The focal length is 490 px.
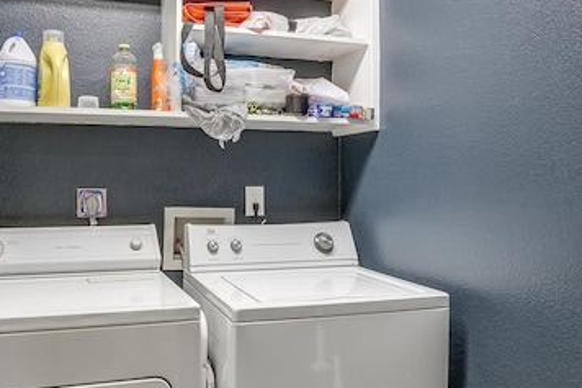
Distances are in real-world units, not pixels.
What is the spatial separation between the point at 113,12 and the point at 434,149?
53.5 inches

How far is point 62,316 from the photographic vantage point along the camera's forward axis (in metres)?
1.22

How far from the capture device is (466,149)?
1.64m

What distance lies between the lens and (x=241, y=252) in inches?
78.4

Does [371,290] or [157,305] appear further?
[371,290]

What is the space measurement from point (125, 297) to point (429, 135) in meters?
1.16

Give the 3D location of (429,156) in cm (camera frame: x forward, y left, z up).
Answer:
(181, -46, 13)

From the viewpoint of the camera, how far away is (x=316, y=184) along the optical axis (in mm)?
2327

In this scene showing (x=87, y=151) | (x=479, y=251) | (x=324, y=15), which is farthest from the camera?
(x=324, y=15)

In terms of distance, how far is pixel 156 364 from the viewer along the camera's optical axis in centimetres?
133

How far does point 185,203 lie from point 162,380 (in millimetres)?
873

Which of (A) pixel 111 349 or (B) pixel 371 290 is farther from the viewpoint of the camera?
(B) pixel 371 290

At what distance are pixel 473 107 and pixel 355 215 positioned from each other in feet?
2.54

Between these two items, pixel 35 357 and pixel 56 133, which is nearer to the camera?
pixel 35 357

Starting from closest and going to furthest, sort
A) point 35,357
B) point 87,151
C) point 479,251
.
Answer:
point 35,357 < point 479,251 < point 87,151

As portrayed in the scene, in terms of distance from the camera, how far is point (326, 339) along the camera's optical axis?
1.47m

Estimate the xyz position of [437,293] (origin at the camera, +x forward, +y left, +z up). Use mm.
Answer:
(1646, -443, -311)

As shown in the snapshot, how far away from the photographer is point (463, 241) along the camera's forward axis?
1.66m

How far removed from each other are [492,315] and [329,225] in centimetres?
82

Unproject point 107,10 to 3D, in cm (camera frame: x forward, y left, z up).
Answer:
(194, 76, 76)

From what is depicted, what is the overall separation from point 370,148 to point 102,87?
1.14 m

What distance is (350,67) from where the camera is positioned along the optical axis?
221 cm

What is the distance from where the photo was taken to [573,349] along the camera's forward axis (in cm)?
132
